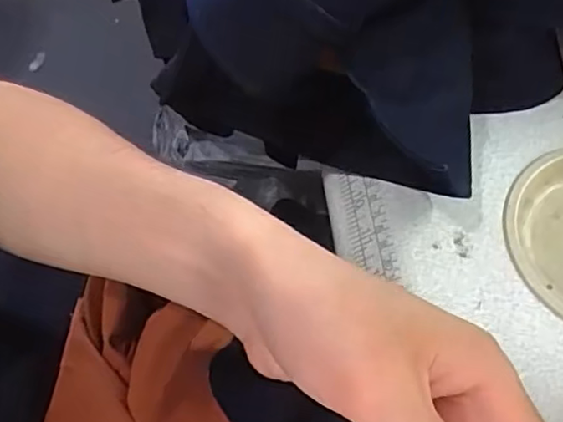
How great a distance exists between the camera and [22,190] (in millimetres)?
287

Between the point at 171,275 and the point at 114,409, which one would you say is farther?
the point at 114,409

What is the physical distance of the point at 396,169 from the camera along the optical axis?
12.77 inches

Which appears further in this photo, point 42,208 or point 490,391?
point 42,208

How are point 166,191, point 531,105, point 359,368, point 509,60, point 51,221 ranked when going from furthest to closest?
point 531,105 > point 509,60 > point 51,221 > point 166,191 > point 359,368

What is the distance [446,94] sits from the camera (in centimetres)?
30.9

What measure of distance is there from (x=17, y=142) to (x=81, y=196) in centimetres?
4.5

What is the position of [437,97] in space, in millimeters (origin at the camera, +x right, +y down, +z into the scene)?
(81, -59, 307)

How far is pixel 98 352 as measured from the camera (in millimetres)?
369

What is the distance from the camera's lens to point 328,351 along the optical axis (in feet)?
0.609

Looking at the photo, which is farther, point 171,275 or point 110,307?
point 110,307

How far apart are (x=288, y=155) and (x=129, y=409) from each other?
0.177 m

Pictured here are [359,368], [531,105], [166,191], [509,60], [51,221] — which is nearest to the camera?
[359,368]

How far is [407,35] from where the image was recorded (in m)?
0.305

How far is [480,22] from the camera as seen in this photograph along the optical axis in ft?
1.013

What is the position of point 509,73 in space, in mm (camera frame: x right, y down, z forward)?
(131, -79, 336)

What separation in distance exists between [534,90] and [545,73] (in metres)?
0.014

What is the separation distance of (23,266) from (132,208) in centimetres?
43.4

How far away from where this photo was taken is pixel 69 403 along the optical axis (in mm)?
365

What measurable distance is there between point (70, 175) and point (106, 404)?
0.154 meters

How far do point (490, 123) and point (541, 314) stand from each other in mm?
127

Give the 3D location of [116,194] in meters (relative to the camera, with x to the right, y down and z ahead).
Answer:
(-0.069, -0.007, 0.261)

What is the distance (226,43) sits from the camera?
0.302 meters
